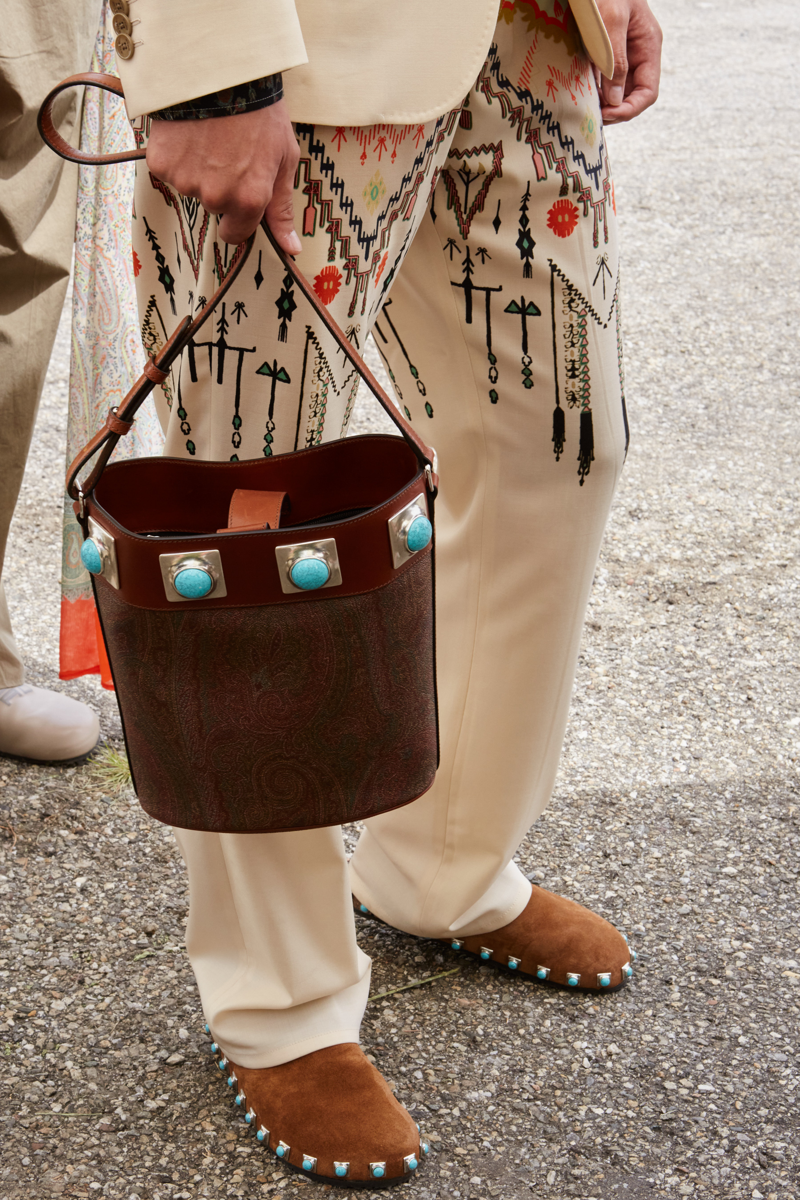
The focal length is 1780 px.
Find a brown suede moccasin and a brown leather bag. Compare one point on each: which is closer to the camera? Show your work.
Brown suede moccasin: pixel (554, 945), depth ~ 142.3 cm
Brown leather bag: pixel (262, 609), depth ~ 100.8 cm
Depths: 100.8 < 142.3
Closer: brown leather bag
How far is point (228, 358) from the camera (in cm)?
105.7
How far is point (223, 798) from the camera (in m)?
1.056
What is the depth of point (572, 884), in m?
1.567
